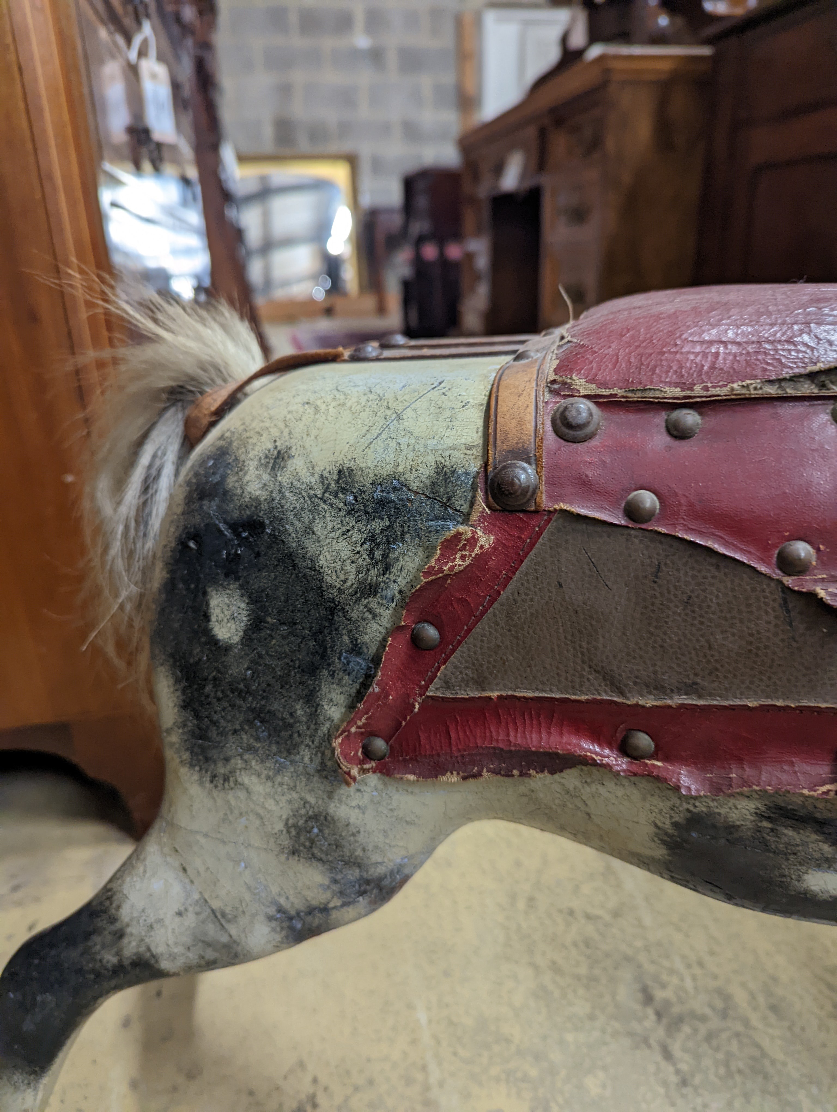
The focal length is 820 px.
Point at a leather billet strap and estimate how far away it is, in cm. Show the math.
Location: (518, 425)
Endpoints: (511, 507), (527, 347)
Size in pixels = √((527 − 511)² + (507 − 347)²) = 161 px
Physical size ≈ 6.5 cm
Distance = focal length × physical size ÷ size in pixels = 820 × 6.5 ÷ 161 = 33.1 cm
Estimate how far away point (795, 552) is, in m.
0.303
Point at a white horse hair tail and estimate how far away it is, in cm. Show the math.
Location: (150, 446)
Endpoints: (107, 649), (187, 302)
Size in pixels = √((187 − 107)² + (649 − 302)²) = 356 px
Physical size ≈ 19.7 cm
Distance = focal length × physical size ÷ size in pixels = 820 × 19.7 ÷ 356 = 45.4 cm
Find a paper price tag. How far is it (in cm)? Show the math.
Location: (158, 100)
Endpoints: (148, 58), (166, 141)
Size in pixels = √((166 − 148)² + (141 − 58)²) = 85 px
Physical size ≈ 9.1 cm
Distance = focal length × physical size ÷ size in pixels = 820 × 9.1 ÷ 85 = 87.8 cm
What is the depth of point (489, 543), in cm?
33.2
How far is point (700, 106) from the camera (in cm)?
93.1
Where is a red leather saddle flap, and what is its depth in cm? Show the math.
Location: (714, 477)
Endpoints: (545, 450), (836, 497)
Size in pixels = √((836 − 545)² + (497 − 450)²) = 295 px
Physical size ≈ 11.2 cm
Distance = focal length × physical size ÷ size in pixels = 820 × 11.2 ÷ 295 = 31.1 cm
